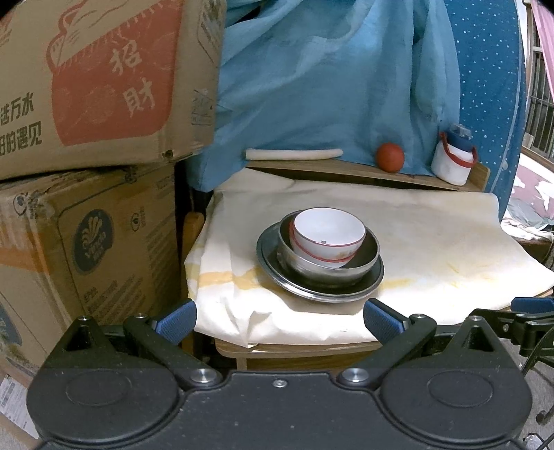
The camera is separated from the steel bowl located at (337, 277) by 10.7 in.
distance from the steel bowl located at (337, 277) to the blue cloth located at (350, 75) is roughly 17.8 in
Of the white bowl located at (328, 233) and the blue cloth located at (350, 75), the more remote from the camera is the blue cloth.
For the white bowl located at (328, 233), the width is 3.2 in.
